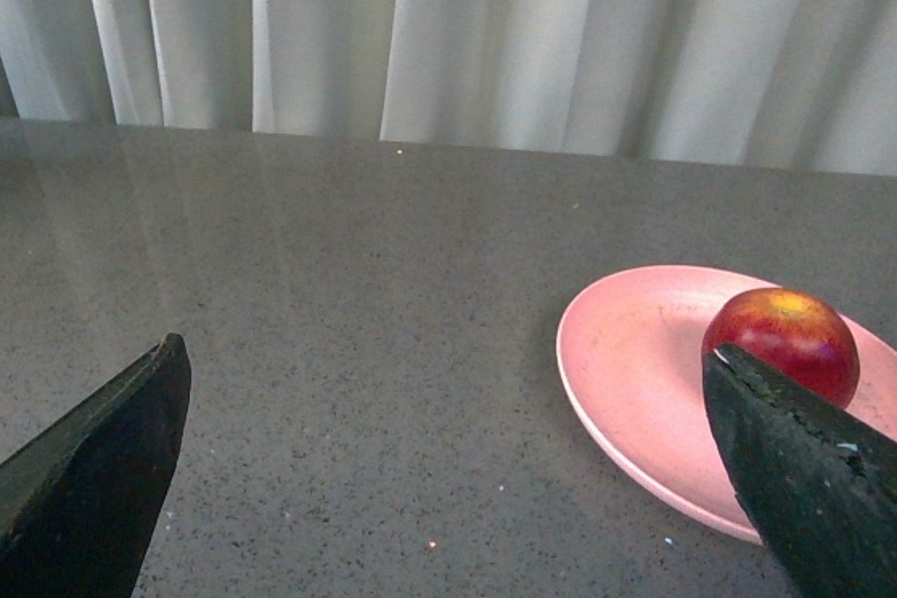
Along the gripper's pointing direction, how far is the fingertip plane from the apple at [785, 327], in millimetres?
about 204 millimetres

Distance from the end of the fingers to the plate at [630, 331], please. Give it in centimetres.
about 40 centimetres

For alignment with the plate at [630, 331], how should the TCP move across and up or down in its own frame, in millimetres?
170 millimetres right, 224 millimetres down

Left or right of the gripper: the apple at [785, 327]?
right

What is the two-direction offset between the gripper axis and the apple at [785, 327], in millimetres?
218 millimetres right, 158 millimetres down

